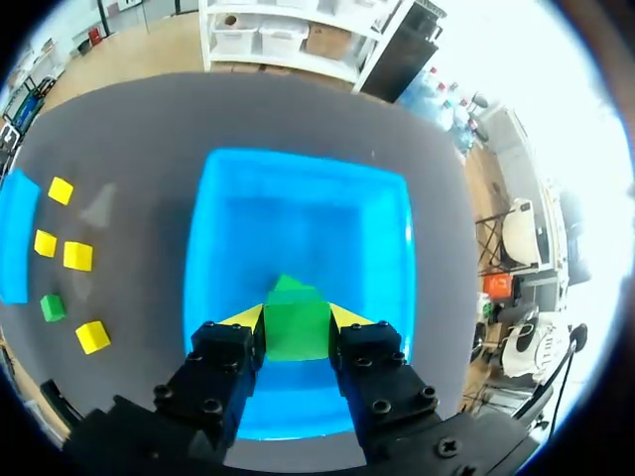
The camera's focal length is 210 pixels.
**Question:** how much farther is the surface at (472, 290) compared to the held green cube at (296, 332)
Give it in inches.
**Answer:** About 6.1 inches.

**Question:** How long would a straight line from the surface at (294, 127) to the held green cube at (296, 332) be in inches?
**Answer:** About 9.1 inches.

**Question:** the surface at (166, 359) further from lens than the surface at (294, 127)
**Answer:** No.

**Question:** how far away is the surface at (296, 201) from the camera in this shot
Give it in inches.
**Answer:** About 8.3 inches.

